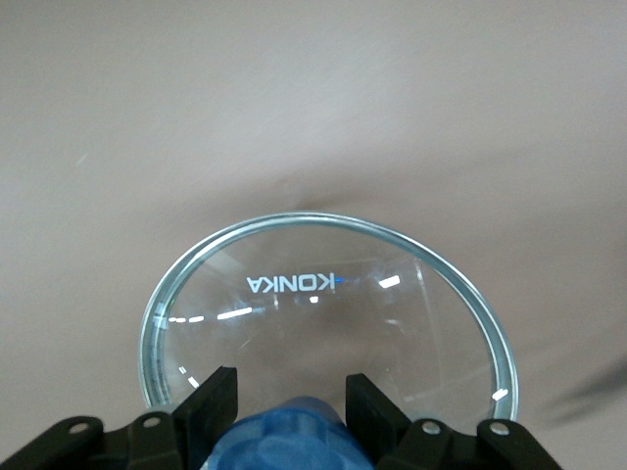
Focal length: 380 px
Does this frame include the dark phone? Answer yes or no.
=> no
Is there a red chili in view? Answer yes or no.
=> no
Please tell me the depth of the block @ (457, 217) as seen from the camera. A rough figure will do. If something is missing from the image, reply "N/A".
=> N/A
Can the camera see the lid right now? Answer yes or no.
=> yes
